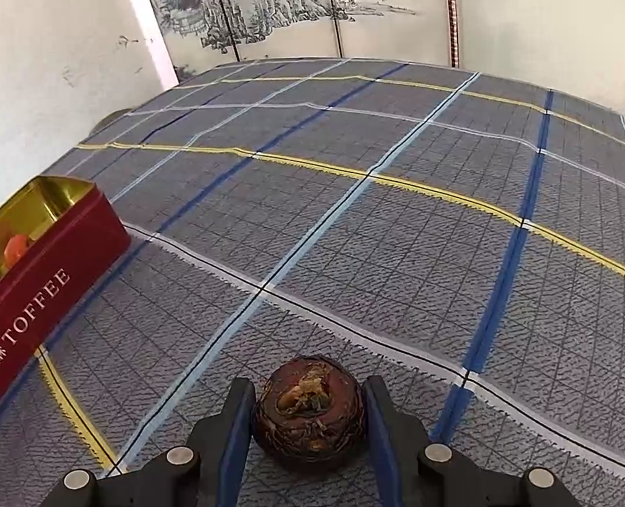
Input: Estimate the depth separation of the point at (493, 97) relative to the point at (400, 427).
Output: Close to 24.2 cm.
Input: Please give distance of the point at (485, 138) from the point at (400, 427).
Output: It comes to 24.9 cm.
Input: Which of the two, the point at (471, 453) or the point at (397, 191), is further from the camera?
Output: The point at (397, 191) is further.
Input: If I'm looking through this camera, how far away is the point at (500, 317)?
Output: That's 13.6 cm.
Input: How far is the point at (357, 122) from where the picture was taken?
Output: The depth is 30.1 cm.
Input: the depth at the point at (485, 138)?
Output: About 25.4 cm from the camera.
